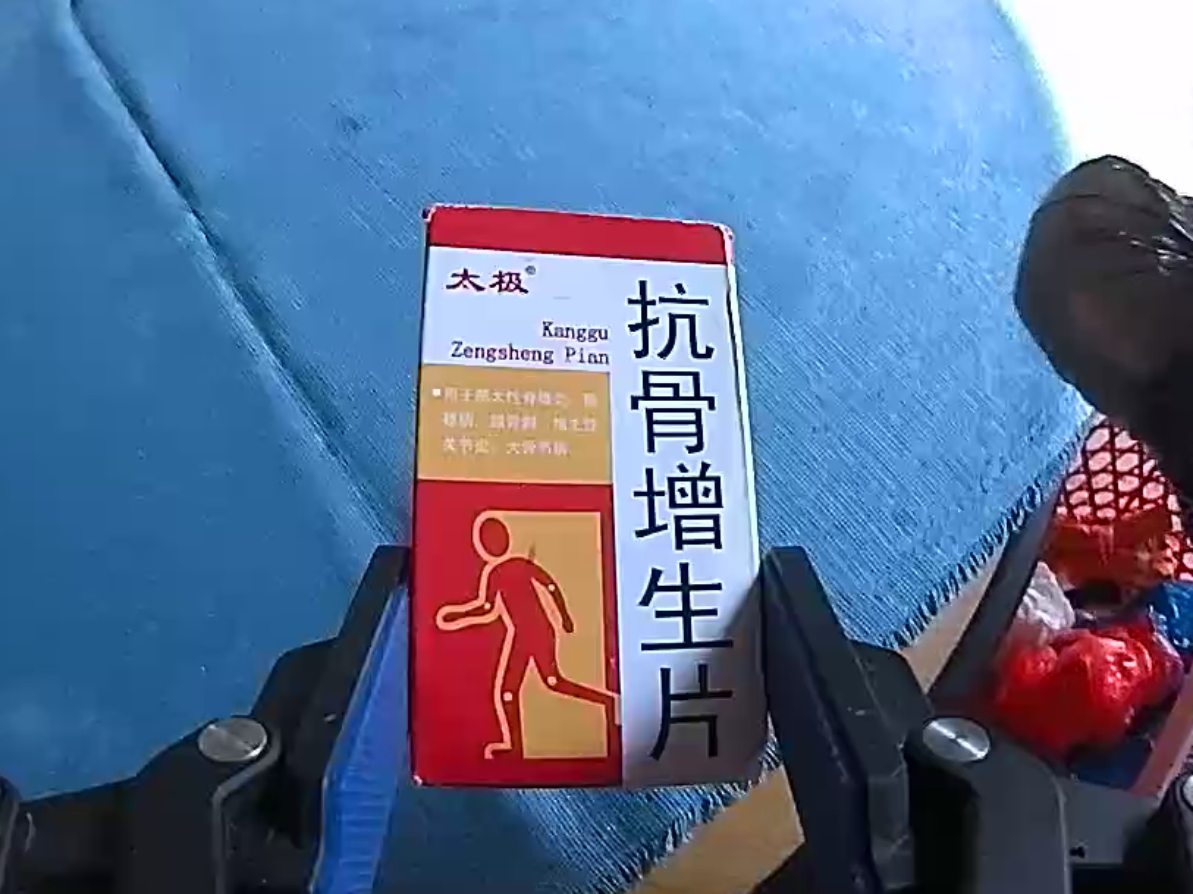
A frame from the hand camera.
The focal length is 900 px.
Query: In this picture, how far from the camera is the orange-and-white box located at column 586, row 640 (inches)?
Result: 4.2 in
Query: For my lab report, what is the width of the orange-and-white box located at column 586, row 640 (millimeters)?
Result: 45 mm
